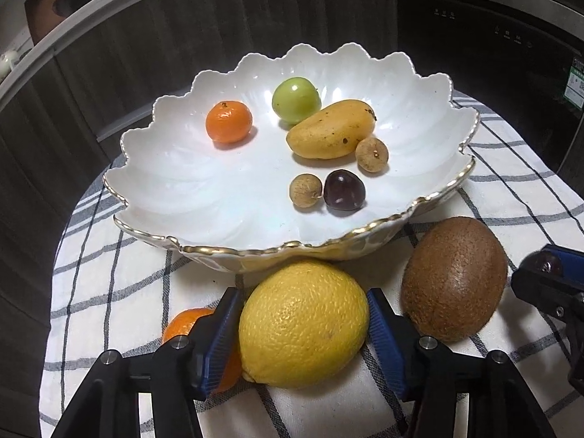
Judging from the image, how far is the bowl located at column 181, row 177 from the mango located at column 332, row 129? 0.137 meters
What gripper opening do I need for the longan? 0.027 meters
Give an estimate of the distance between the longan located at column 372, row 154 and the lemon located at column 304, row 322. 0.133 meters
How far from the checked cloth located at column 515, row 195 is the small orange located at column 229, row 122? 0.273 meters
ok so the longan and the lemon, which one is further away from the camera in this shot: the longan
